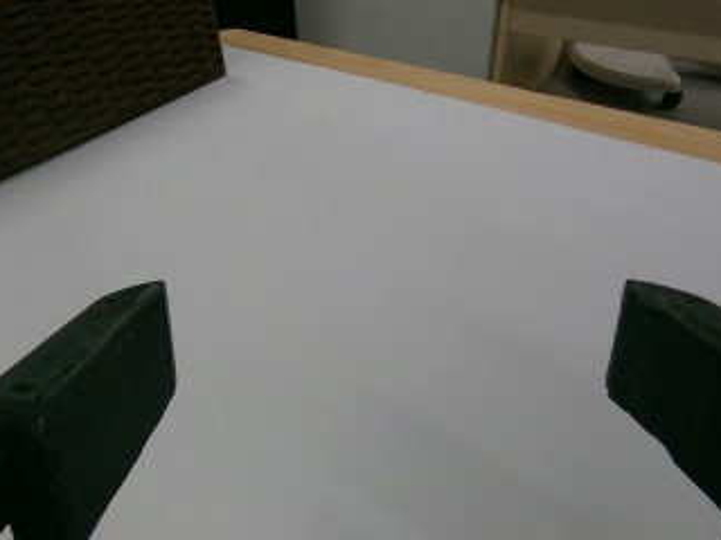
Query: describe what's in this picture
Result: Two dark gripper fingers are held open over a bare white tabletop with a light wood edge, with a dark brown woven object at the upper left and some furniture in the background.
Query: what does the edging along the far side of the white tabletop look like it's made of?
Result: It looks like light-coloured wood.
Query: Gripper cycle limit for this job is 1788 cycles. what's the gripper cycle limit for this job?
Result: 1788 cycles
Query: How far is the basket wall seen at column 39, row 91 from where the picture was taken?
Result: Around 39.1 centimetres.
